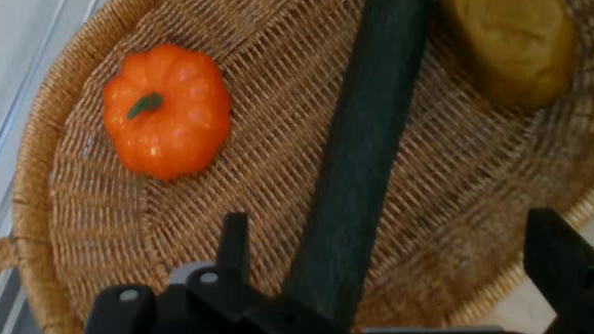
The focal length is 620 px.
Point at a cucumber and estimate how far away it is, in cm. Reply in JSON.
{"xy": [332, 259], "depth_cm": 30.3}
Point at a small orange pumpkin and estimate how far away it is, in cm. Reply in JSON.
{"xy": [168, 100], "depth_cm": 36.2}
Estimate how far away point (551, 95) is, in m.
0.318
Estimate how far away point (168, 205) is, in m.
0.399
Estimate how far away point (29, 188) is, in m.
0.364
